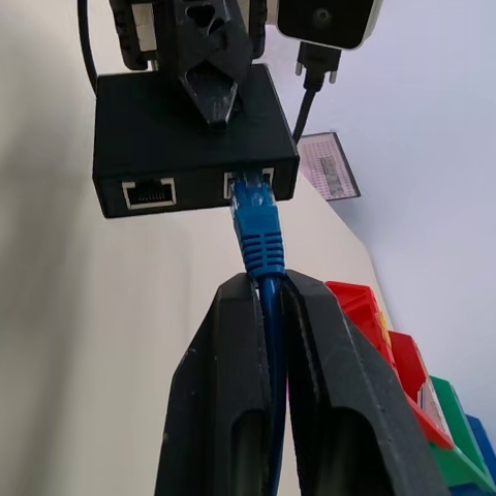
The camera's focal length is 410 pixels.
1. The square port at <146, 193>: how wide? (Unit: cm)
~1.5 centimeters
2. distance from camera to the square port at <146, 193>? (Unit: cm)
~11.4 centimeters
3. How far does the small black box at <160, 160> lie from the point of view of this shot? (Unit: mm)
~107 millimeters
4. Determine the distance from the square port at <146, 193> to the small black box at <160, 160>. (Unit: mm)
~11 millimeters
